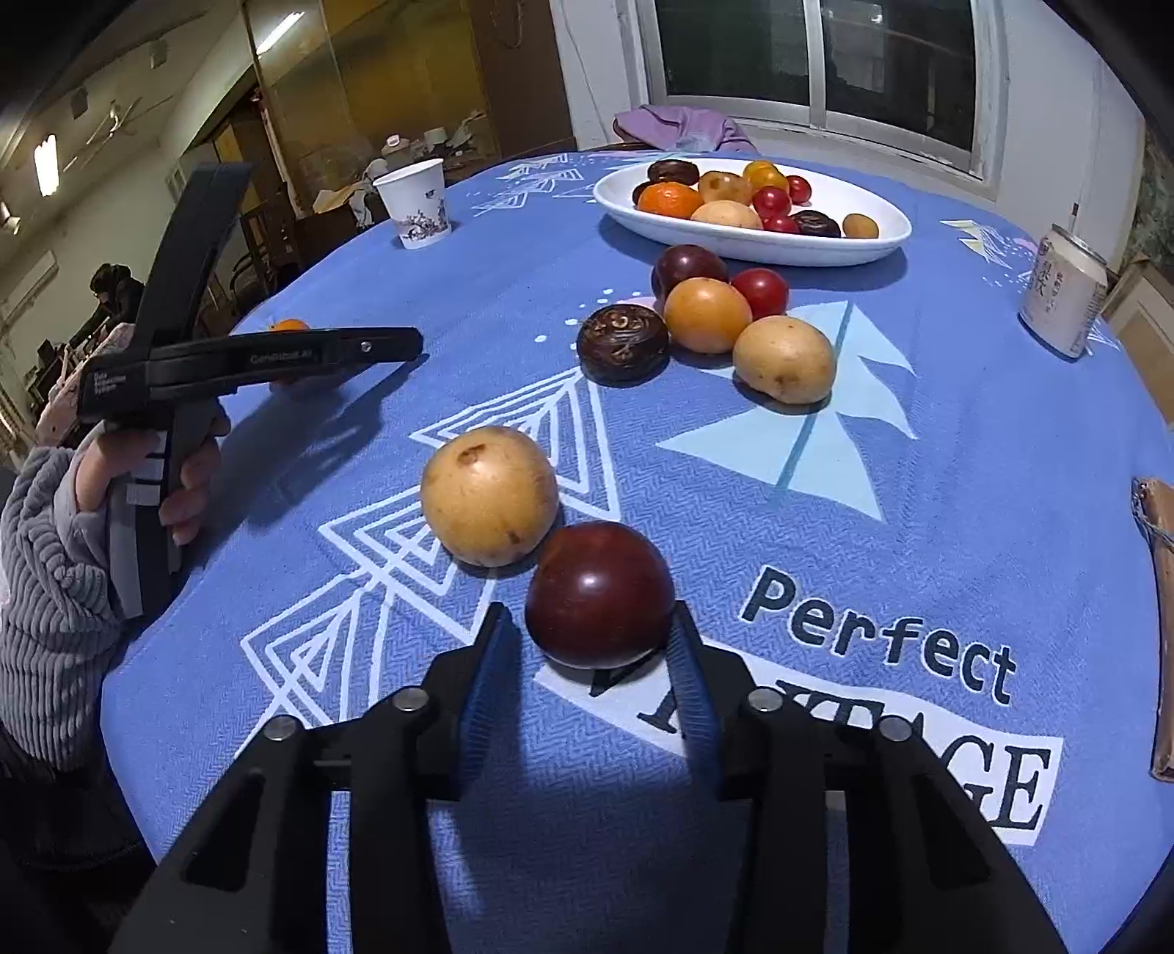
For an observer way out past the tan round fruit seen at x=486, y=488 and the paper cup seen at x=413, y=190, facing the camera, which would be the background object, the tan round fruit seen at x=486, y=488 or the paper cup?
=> the tan round fruit
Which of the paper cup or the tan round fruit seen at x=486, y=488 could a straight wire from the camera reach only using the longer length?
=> the paper cup
